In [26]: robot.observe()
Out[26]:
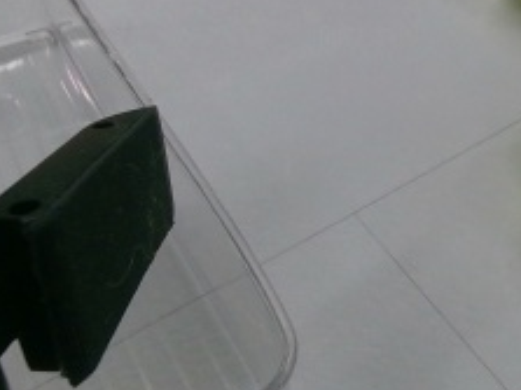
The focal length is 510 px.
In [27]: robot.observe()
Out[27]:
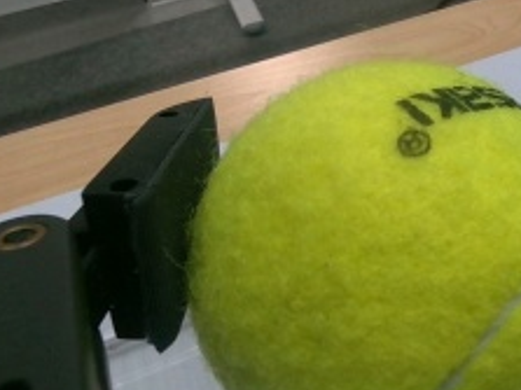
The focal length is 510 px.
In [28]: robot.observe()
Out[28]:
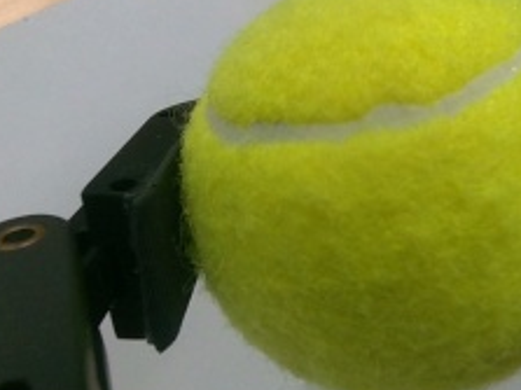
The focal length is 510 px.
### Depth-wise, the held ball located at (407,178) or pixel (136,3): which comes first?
the held ball located at (407,178)

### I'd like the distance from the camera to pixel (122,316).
88mm

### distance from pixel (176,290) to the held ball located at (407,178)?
49mm

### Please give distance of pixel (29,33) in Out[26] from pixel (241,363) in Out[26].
221mm

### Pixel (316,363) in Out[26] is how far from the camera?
167mm

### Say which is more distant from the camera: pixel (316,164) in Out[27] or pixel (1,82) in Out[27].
pixel (1,82) in Out[27]

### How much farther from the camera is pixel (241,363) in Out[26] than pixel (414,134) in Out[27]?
100mm

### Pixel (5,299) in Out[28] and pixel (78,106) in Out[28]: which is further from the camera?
pixel (78,106) in Out[28]

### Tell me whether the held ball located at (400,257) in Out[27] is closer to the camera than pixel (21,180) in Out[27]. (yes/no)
yes

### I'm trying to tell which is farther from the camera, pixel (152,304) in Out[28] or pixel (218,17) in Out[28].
pixel (218,17) in Out[28]

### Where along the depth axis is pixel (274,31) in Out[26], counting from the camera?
285mm

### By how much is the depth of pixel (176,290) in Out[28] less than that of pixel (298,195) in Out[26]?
119mm

